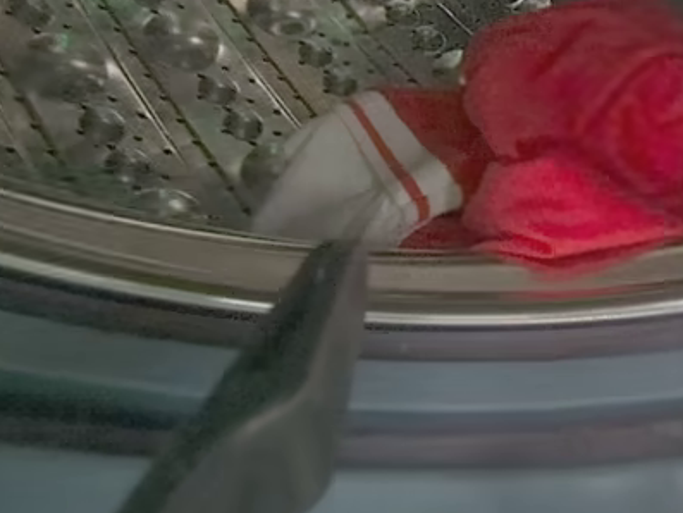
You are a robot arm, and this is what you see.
Give the depth of the surface at <620, 252> relative to the camera. I need it in cm.
Answer:
17.5 centimetres
Give the depth of the surface at <656, 370> relative to the camera. I need it in cm.
Answer:
17.0 centimetres
Give the depth of the surface at <482, 396> relative to the camera. I need it in cm.
Answer:
17.6 centimetres
